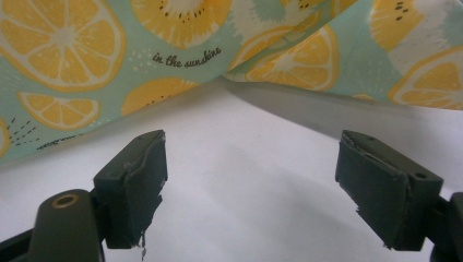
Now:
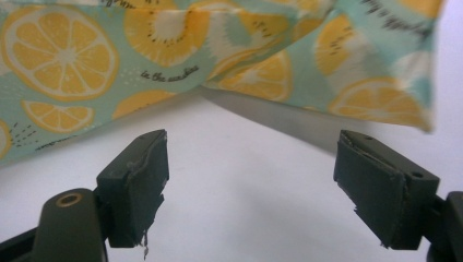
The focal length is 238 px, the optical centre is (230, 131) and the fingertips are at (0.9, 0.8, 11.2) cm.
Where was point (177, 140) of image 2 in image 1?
[198, 140]
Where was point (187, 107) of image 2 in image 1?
[207, 102]
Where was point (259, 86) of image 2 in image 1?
[296, 73]
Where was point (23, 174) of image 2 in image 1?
[26, 178]
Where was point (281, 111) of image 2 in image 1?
[319, 105]
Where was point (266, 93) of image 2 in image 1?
[306, 81]
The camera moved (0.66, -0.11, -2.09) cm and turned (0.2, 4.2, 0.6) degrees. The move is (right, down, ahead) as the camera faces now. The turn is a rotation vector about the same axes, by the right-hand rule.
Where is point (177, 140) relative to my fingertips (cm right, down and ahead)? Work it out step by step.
Same point in image 1: (198, 140)
Lens distortion: small
Without the rotation = (198, 140) rotated by (-0.2, -4.2, -0.6) degrees = (180, 141)
Parallax in x = 180 - 177 = 3 px, too small to triangulate
Estimated depth ≈ 17.7 cm
Right of the camera = (x - centre x) × depth / focal length = (177 - 230) × 17.7 / 238 = -3.9 cm
Down from the camera = (y - centre y) × depth / focal length = (140 - 131) × 17.7 / 238 = 0.7 cm
Offset = (right, down, depth) - fingertips = (-3.9, 0.7, 17.7) - (0.9, 0.8, 11.2) = (-4.8, -0.1, 6.5) cm
Would closing now pinch that exact spot? no
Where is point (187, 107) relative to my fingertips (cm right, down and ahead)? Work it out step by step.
Same point in image 1: (207, 102)
Lens distortion: small
Without the rotation = (207, 102) rotated by (-0.2, -4.2, -0.6) degrees = (189, 103)
Parallax in y = 103 - 107 = -4 px, too small to triangulate
Estimated depth ≈ 19.3 cm
Right of the camera = (x - centre x) × depth / focal length = (187 - 230) × 19.3 / 238 = -3.5 cm
Down from the camera = (y - centre y) × depth / focal length = (107 - 131) × 19.3 / 238 = -1.9 cm
Offset = (right, down, depth) - fingertips = (-3.5, -1.9, 19.3) - (0.9, 0.8, 11.2) = (-4.4, -2.7, 8.1) cm
Would closing now pinch that exact spot? no
